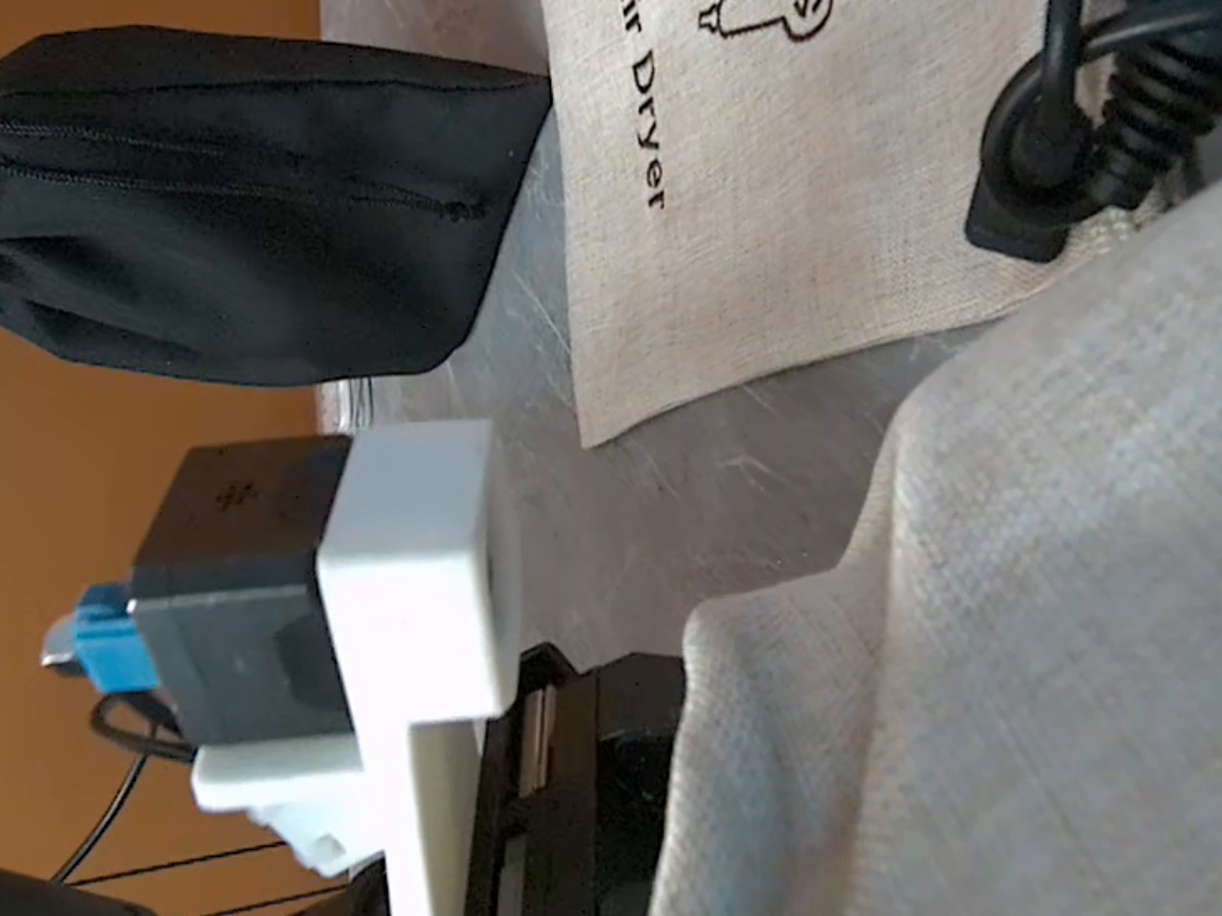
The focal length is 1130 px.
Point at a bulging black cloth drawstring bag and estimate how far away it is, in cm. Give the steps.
Position in the image: (197, 205)
Opposite edges: (204, 381), (235, 38)
Size in the image = sqrt((235 - 204)^2 + (381 - 38)^2) = 344 px
Real size: about 12.6 cm
Depth = focal length * real size / size in the image = 1130 * 12.6 / 344 = 41.4 cm
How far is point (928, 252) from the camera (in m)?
0.26
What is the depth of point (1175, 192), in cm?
20.1
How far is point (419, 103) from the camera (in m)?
0.42
